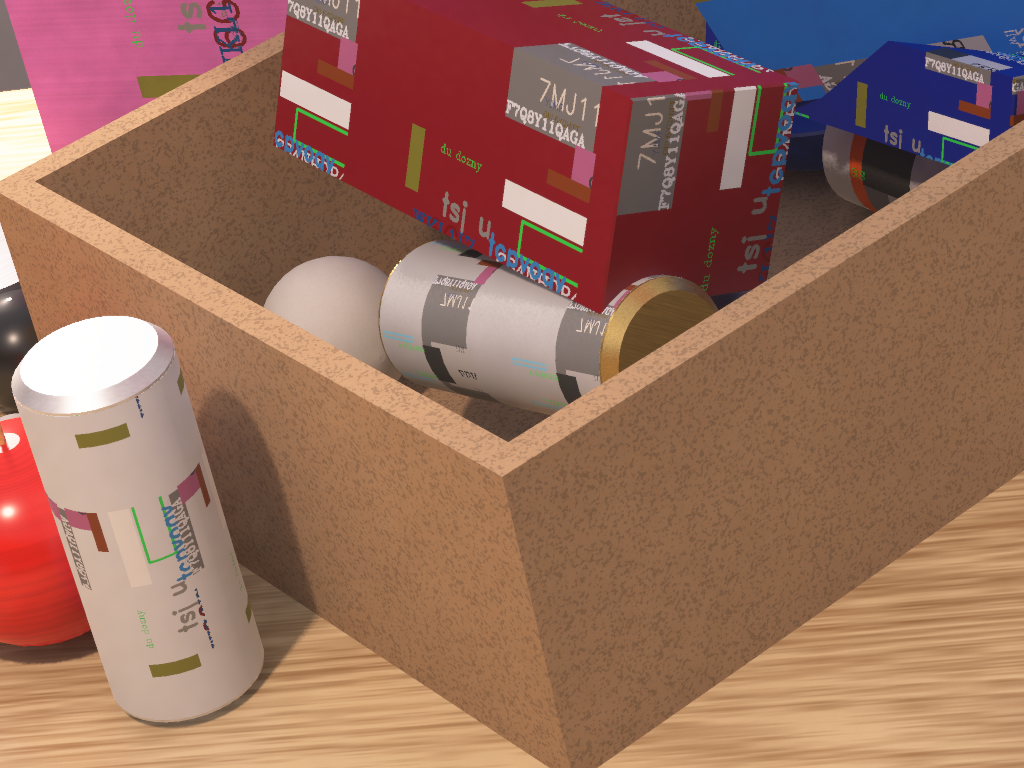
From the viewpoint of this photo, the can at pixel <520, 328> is forty-one inches away.
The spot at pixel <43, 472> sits forty inches from the camera.
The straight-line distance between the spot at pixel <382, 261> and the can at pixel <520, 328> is nine inches.
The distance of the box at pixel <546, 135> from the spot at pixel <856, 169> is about eight inches.
